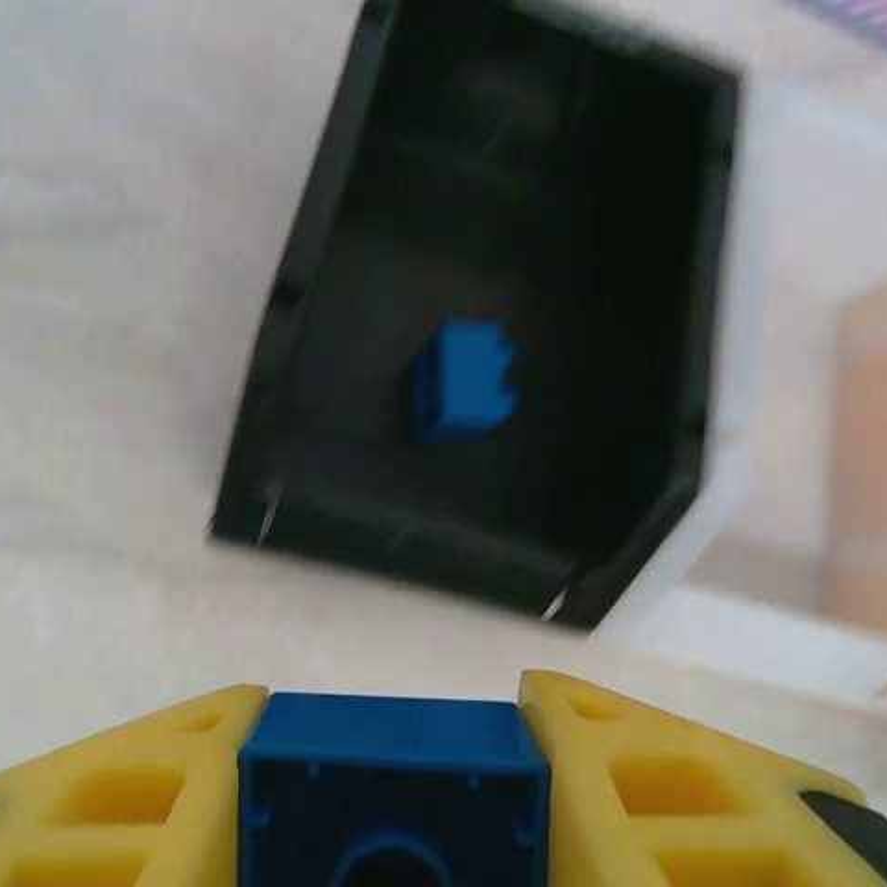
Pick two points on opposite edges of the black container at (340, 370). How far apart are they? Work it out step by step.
Real size ~ 12.9 cm
Edges: (287, 242), (742, 358)
Size in pixels = sqrt((742 - 287)**2 + (358 - 242)**2) = 470 px
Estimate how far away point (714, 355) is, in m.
0.20
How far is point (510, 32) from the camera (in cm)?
22.1
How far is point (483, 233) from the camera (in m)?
0.28
